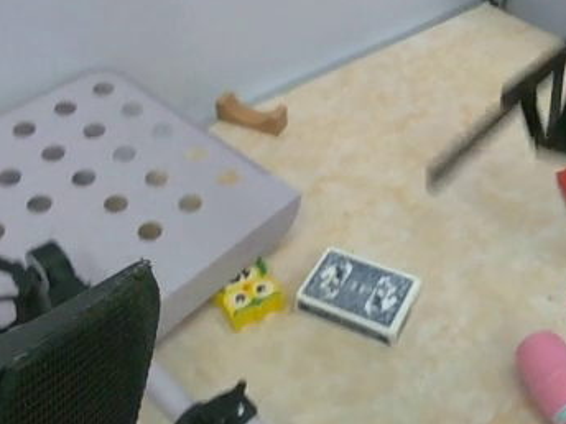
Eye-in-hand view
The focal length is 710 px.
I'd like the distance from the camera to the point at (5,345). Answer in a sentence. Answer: I'd estimate 0.105 m.
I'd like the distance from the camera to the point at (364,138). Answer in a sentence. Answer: I'd estimate 0.771 m.
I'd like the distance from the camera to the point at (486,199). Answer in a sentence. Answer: I'd estimate 0.692 m.
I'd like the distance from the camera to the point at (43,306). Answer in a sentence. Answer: I'd estimate 0.485 m.
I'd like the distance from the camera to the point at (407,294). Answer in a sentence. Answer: I'd estimate 0.587 m.
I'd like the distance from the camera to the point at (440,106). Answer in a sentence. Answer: I'd estimate 0.811 m.
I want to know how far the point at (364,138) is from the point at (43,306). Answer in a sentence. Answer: They're about 0.402 m apart.
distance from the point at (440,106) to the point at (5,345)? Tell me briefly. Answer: Looks like 0.754 m.
